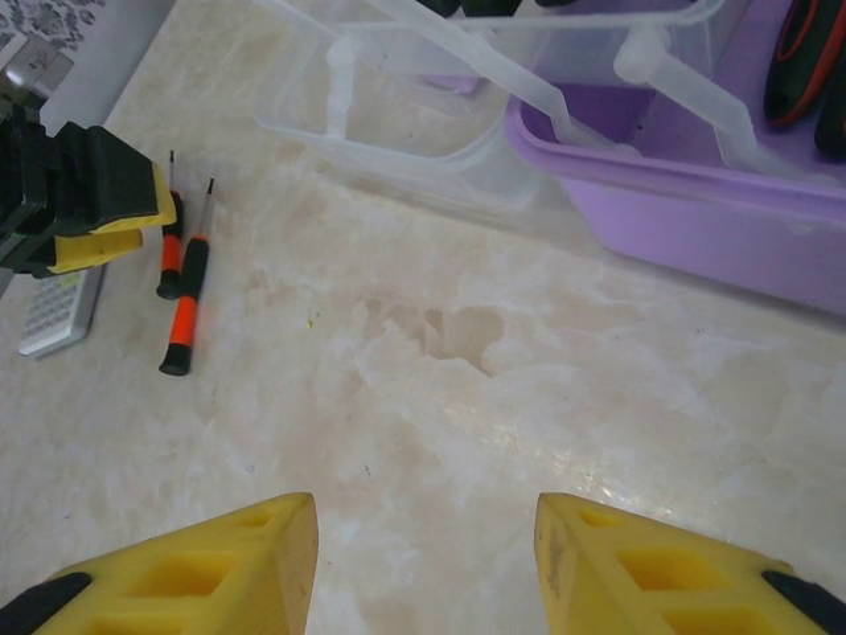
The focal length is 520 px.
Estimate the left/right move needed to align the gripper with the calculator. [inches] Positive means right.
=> -11.0
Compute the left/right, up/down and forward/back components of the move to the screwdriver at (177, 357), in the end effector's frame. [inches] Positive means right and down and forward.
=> (-5.7, 3.1, 7.8)
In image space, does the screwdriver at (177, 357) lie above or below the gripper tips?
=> above
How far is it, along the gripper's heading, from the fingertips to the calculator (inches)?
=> 11.5
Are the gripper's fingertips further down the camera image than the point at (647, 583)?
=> no
